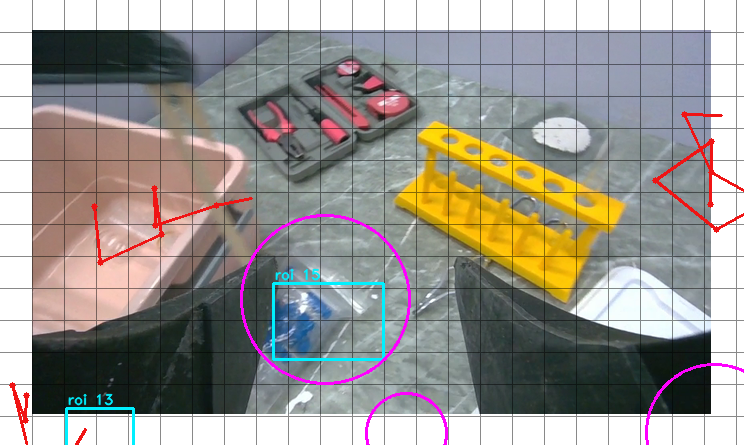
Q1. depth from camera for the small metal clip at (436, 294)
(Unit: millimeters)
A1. 401 mm

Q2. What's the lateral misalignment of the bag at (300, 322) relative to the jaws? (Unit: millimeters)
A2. 73 mm left

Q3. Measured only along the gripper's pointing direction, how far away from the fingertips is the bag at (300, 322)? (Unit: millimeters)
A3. 67 mm

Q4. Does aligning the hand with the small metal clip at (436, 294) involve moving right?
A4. yes

